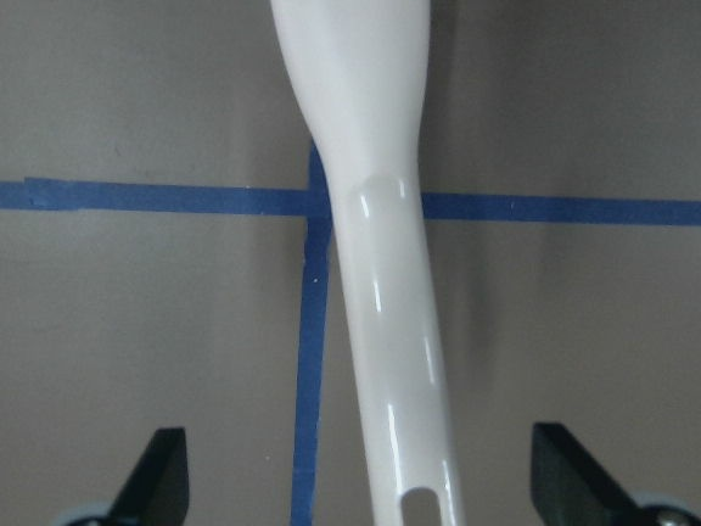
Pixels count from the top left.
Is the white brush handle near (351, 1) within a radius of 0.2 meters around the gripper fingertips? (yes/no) Yes.
